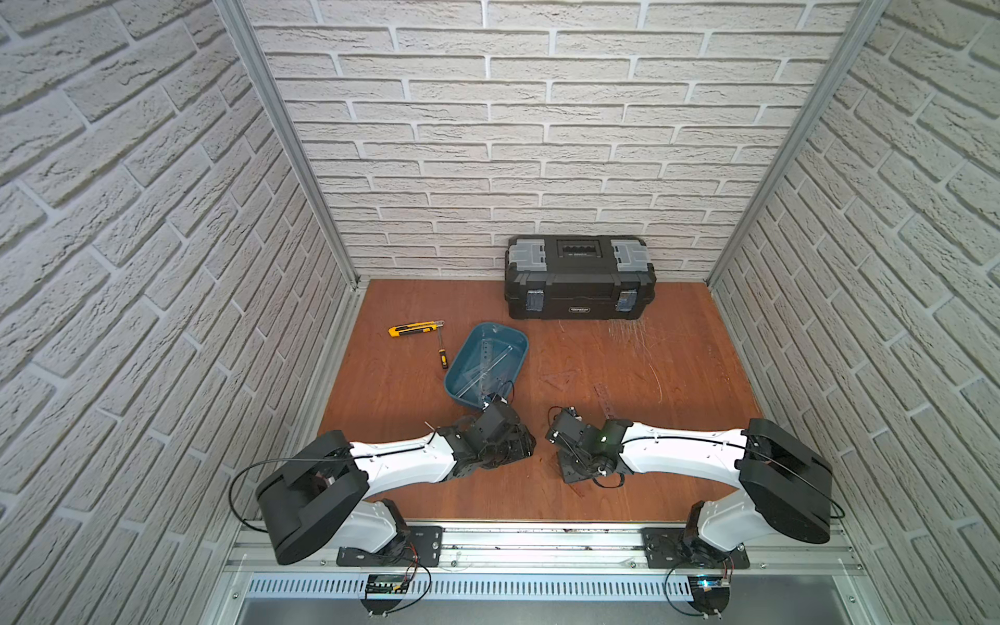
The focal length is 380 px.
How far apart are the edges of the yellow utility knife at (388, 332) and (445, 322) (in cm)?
16.5
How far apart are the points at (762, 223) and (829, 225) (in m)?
0.234
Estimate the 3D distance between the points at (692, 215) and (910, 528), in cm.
80.5
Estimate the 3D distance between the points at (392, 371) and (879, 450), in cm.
105.8
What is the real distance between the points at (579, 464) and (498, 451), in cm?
15.9
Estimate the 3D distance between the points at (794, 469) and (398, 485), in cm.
51.8
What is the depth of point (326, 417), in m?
0.936
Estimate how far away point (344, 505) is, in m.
0.426
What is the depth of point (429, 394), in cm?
97.4
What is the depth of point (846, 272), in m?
0.764
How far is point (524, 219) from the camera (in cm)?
110.0
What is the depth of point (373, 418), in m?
0.930
